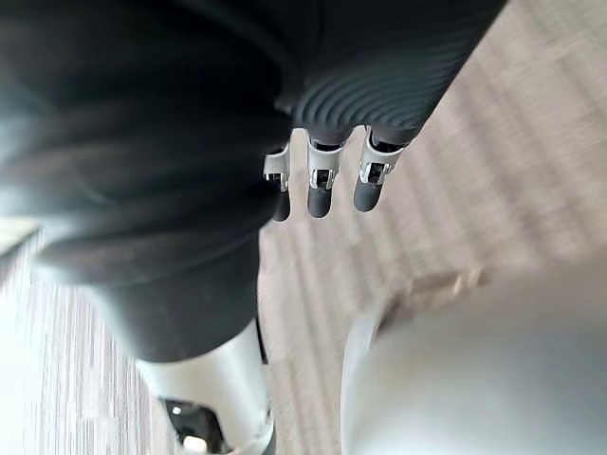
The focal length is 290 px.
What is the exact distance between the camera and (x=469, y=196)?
0.56 metres

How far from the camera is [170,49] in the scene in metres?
0.04

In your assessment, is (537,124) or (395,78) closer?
(395,78)

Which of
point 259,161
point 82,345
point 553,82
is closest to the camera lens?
point 259,161

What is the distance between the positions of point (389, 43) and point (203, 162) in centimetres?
4.7

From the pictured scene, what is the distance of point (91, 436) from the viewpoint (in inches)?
39.13

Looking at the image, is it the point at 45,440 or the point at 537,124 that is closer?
the point at 537,124

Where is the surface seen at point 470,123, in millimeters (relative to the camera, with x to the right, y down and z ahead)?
(352, -237, 583)

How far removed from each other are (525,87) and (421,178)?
0.25m

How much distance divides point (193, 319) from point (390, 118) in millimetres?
80

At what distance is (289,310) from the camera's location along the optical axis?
2.336 feet

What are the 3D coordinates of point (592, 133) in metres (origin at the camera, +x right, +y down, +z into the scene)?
(0.505, -0.184, 0.483)

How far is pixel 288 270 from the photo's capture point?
0.74 metres

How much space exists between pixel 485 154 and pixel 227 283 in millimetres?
650

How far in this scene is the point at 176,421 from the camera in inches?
2.68

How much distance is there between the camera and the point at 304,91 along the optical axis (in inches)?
2.75

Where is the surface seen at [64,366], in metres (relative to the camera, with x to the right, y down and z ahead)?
(-0.946, 0.511, 1.157)

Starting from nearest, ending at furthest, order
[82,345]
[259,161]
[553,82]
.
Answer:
[259,161] → [553,82] → [82,345]

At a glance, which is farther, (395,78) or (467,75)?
(467,75)

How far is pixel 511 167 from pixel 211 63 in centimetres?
65.0

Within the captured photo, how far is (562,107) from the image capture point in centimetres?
51.2

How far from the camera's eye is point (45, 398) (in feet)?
3.88

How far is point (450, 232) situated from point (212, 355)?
0.59 m
